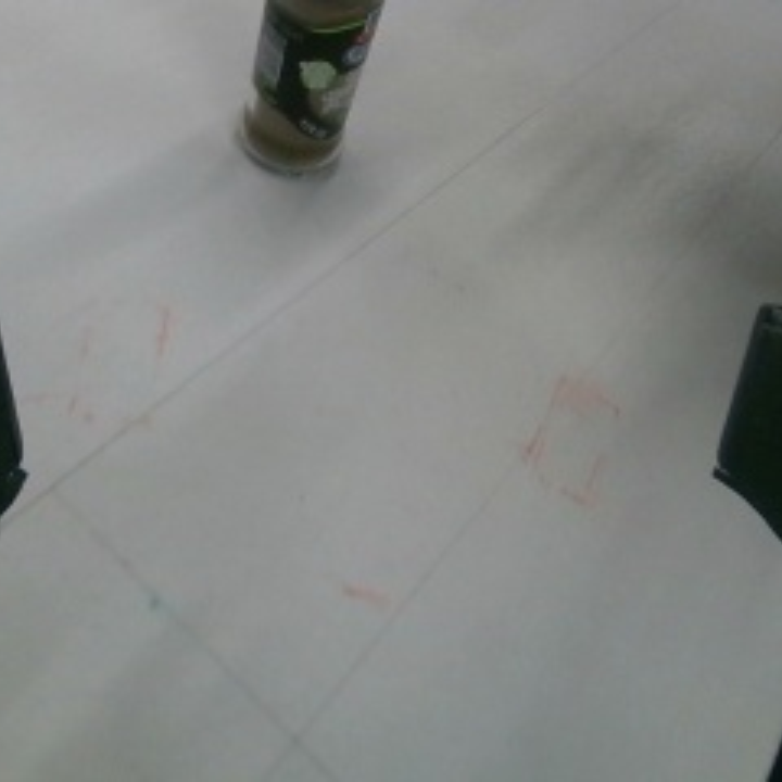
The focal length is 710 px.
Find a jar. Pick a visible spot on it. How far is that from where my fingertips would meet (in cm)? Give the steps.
Where the fingertips would meet: pixel (357, 360), depth ≈ 10.8 cm
Jar: pixel (304, 89), depth ≈ 23.7 cm
Forward = object depth - fingertip depth = 23.7 - 10.8 = 12.9 cm
Right of the fingertips ≈ -1.2 cm
Down from the fingertips ≈ -9.7 cm
Distance = √(forward² + right² + down²) = √(12.9² + (-1.2)² + (-9.7)²) = 16.2 cm
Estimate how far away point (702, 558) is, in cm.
23.1
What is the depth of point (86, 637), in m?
0.18
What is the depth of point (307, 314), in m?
0.24
